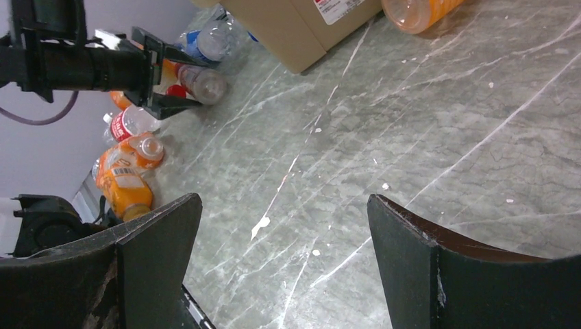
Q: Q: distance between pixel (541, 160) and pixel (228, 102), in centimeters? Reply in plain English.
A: Roughly 40.8 cm.
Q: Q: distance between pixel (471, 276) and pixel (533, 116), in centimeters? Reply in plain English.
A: Roughly 24.2 cm.
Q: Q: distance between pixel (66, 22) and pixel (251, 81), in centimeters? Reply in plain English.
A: Roughly 23.8 cm.
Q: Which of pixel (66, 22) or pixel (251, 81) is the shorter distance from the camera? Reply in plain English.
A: Pixel (66, 22) is nearer the lens.
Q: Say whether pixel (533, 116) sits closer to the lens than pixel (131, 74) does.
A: Yes
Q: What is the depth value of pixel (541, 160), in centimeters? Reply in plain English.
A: The camera is 22.4 cm from pixel (541, 160).
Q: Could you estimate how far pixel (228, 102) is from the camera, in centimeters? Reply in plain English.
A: 48.6 cm, roughly.
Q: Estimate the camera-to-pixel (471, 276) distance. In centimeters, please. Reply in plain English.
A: About 6.3 cm from the camera.
